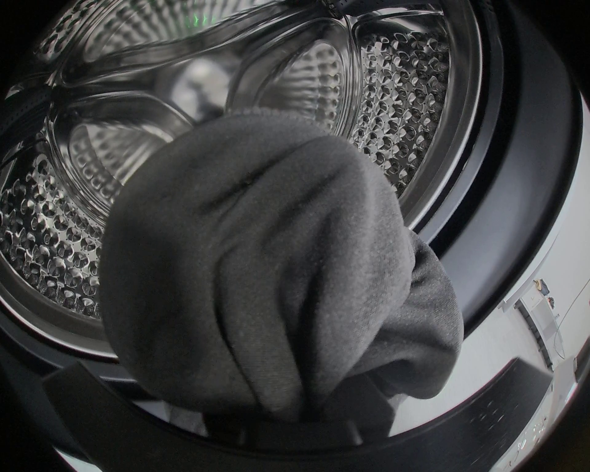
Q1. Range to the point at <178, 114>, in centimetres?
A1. 13 cm

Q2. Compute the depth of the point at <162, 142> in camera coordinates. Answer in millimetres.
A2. 145 mm

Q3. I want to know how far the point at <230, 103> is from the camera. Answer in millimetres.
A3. 144 mm

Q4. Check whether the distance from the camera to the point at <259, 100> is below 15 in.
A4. yes

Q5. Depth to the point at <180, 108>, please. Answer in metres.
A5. 0.13 m

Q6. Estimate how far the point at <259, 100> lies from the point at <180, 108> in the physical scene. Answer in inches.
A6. 4 in

